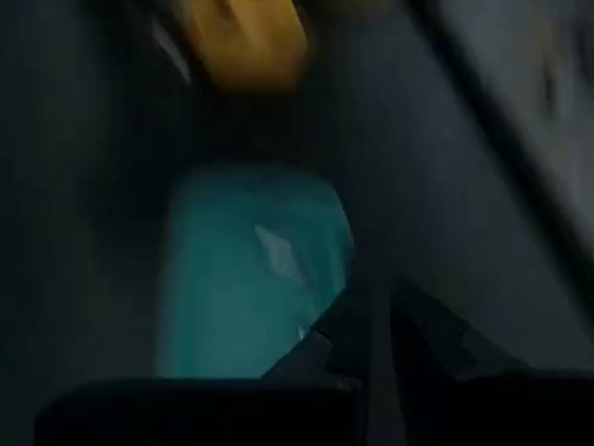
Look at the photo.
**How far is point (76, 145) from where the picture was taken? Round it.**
Approx. 32 cm.

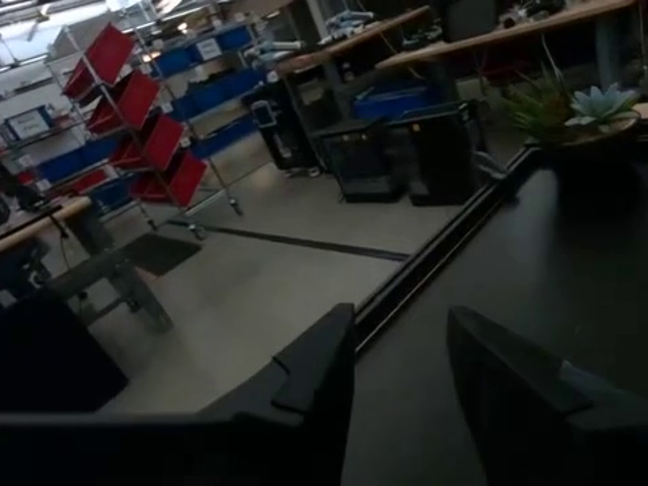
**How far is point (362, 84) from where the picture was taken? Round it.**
Approx. 333 cm.

